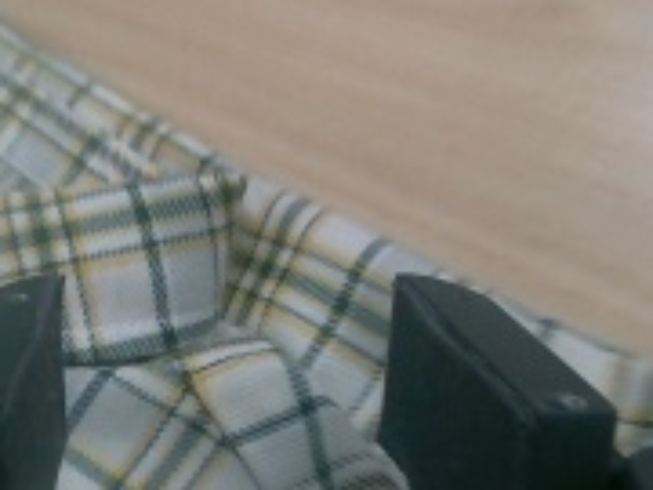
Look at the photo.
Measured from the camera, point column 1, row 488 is 2.7 inches away.
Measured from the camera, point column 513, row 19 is 8.0 inches away.
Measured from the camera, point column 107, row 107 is 7.2 inches away.
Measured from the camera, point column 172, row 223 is 6.0 inches away.
